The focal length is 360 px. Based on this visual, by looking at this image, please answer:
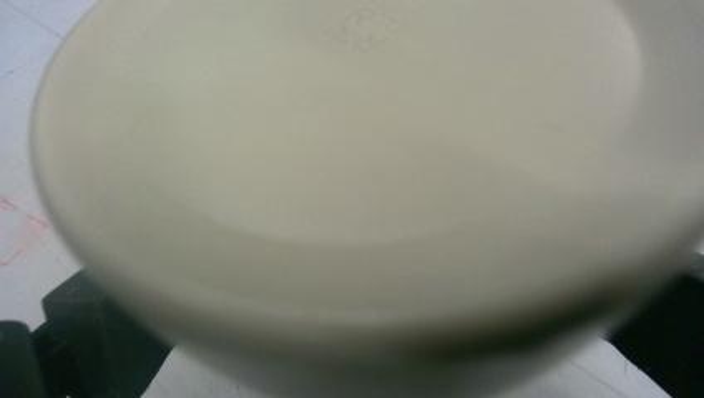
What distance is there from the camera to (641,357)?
0.069 metres

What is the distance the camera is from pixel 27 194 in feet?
0.605

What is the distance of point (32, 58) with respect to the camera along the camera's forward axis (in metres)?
0.257

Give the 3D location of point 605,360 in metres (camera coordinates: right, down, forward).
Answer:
(0.079, 0.051, 0.111)

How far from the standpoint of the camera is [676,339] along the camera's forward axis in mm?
63

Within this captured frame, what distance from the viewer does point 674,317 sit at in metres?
0.063

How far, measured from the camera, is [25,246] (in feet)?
0.546

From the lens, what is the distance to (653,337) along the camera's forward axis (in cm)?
6.7

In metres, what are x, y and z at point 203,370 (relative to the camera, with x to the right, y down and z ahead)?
(-0.046, 0.053, 0.111)

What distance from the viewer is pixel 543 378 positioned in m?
0.095

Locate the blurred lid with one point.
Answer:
(349, 166)
